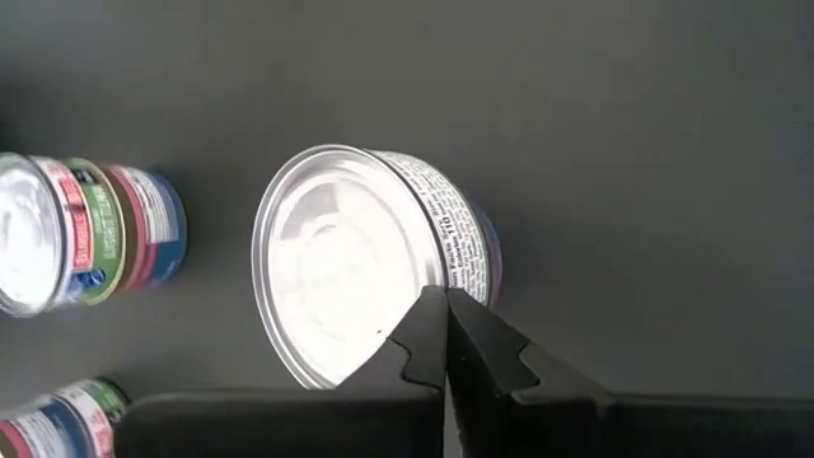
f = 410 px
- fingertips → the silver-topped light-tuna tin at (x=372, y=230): 3 cm
